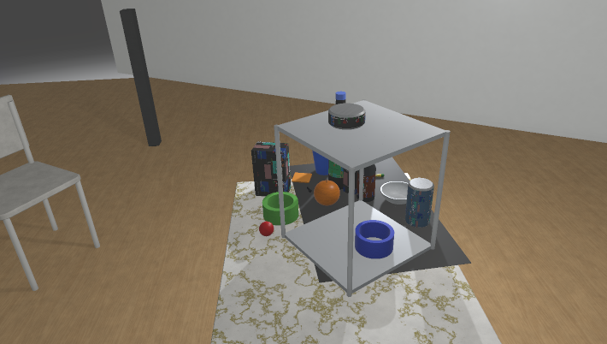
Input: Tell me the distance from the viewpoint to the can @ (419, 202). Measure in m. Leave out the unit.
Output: 1.15
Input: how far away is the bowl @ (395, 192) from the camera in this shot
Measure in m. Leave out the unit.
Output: 1.34
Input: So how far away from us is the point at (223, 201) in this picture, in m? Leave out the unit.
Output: 2.89
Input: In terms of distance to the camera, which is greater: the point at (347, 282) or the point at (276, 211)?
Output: point at (276, 211)
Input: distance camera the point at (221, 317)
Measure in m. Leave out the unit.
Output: 0.94
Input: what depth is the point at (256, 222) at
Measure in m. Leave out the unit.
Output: 1.24
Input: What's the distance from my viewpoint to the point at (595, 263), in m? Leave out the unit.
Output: 2.26
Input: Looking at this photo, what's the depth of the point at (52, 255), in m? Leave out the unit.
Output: 2.45
